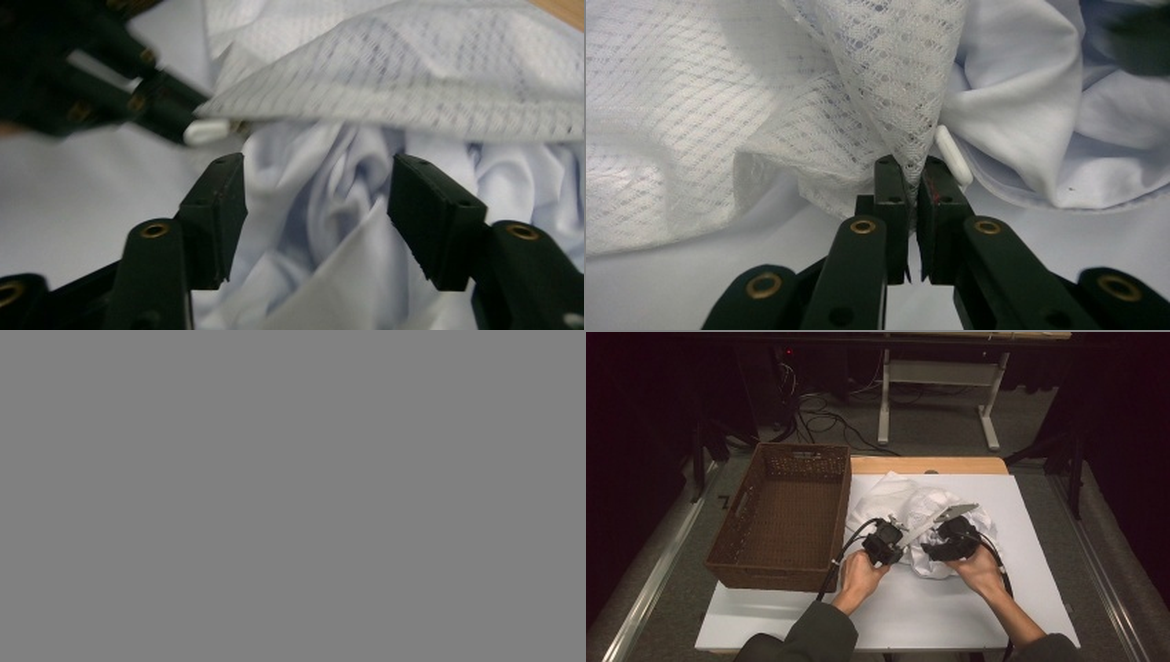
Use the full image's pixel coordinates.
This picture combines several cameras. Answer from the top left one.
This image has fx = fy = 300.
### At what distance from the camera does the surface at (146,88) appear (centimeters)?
Approximately 13.5 centimeters

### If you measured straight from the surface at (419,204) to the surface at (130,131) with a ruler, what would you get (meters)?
Approximately 0.194 meters

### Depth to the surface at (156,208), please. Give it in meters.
Approximately 0.189 meters

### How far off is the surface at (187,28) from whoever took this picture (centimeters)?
Approximately 23.7 centimeters

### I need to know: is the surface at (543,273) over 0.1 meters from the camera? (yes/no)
No

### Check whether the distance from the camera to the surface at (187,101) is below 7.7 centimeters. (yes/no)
No

